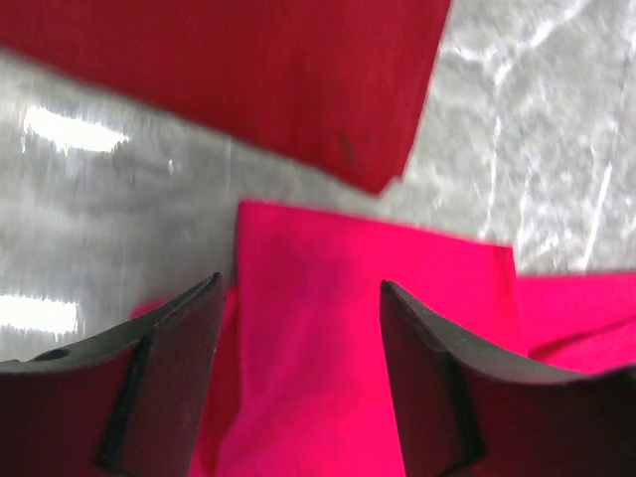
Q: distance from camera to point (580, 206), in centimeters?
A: ~29.8 centimeters
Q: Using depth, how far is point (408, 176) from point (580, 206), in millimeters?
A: ~168 millimeters
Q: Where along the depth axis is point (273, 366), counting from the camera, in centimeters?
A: ~18.3 centimeters
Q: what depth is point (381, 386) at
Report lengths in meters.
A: ~0.224 meters
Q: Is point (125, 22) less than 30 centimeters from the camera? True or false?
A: true
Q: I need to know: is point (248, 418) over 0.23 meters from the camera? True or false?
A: false
